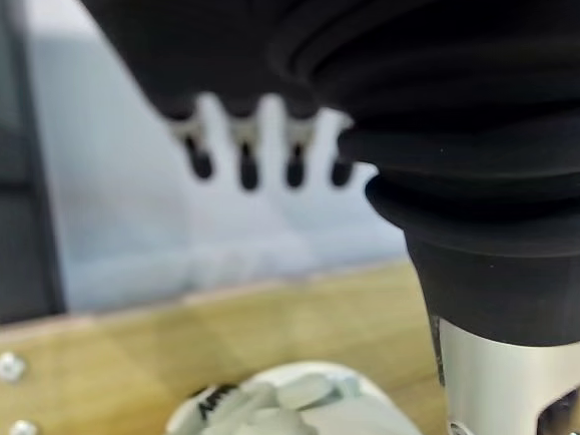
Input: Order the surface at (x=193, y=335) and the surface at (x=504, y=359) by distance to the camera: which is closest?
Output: The surface at (x=504, y=359).
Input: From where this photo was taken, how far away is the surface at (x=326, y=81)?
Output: About 7.0 centimetres.
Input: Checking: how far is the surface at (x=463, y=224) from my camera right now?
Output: About 6.1 centimetres.
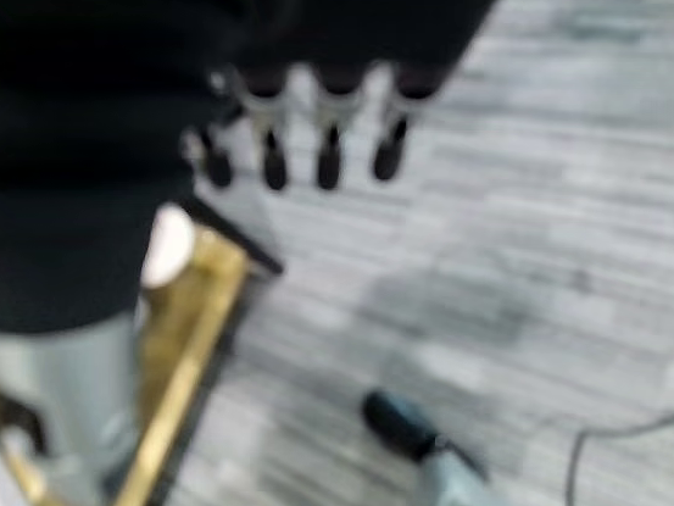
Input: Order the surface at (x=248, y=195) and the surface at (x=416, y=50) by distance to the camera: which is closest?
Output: The surface at (x=416, y=50).
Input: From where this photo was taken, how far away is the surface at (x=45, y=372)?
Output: About 9.4 centimetres.
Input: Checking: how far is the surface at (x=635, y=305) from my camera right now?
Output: About 60.4 centimetres.
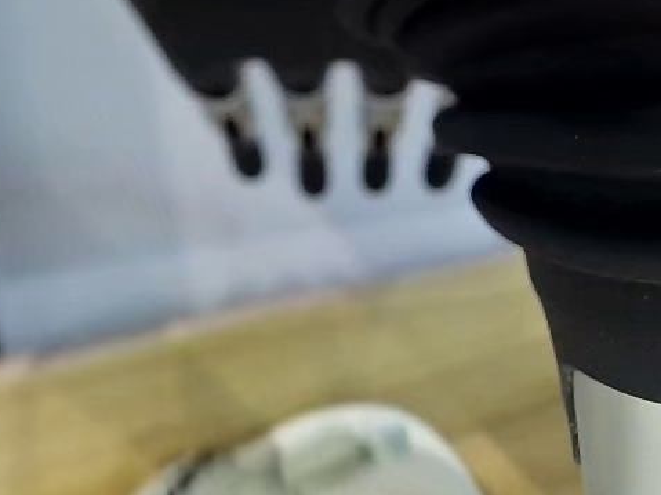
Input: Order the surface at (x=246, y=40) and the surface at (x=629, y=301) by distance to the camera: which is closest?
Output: The surface at (x=629, y=301).
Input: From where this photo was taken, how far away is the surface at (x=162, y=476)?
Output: About 17.2 centimetres.
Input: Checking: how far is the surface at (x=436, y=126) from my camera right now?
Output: About 7.3 centimetres.
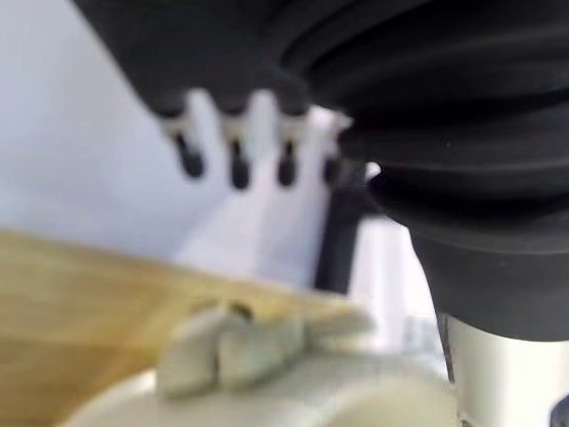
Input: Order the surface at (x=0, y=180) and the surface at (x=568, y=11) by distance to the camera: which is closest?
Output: The surface at (x=568, y=11).
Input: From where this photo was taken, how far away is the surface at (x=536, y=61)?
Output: About 4.9 centimetres.
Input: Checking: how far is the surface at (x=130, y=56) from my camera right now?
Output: About 8.5 centimetres.
